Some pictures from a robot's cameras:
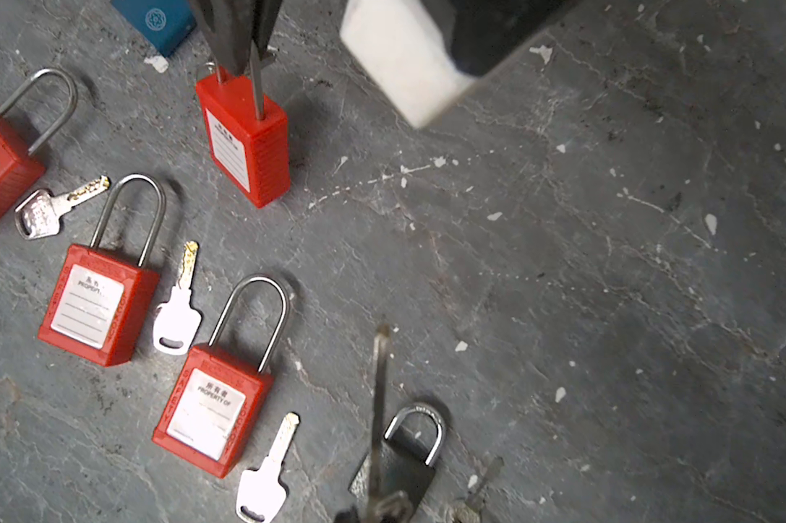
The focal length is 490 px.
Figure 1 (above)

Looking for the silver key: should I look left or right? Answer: left
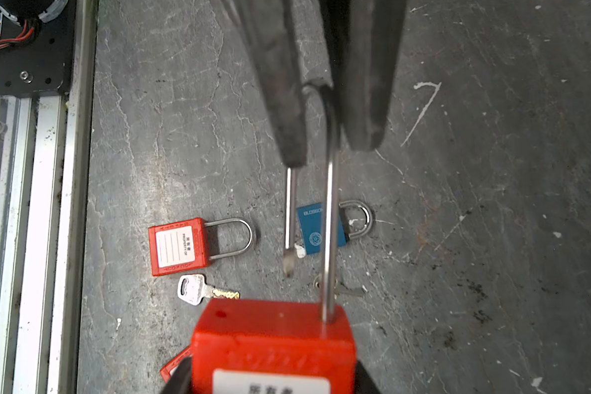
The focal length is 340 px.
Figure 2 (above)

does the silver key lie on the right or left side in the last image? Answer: left
